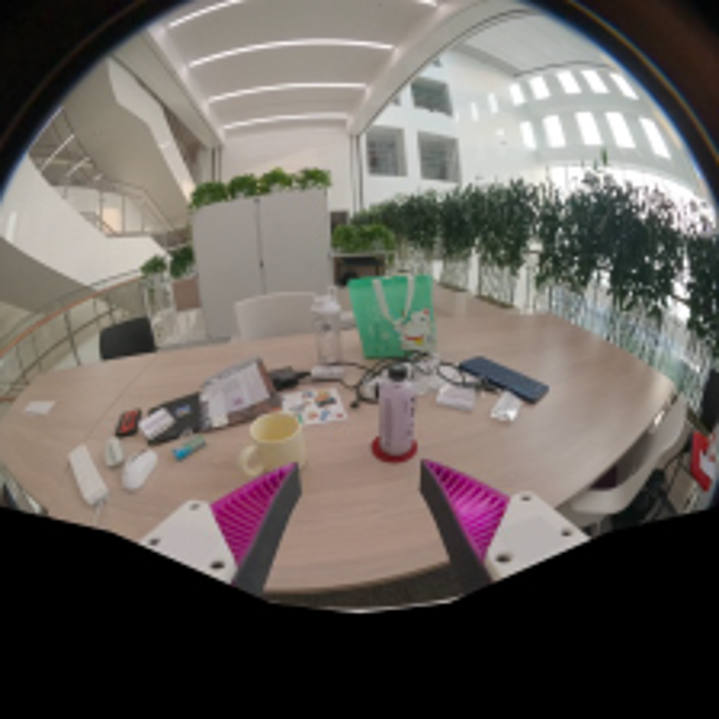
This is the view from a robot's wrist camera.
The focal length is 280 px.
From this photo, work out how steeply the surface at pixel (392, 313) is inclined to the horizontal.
90 deg

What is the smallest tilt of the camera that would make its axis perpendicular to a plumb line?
24 deg

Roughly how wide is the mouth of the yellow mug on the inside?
0.08 meters

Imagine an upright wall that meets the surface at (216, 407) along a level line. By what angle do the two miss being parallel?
85 deg

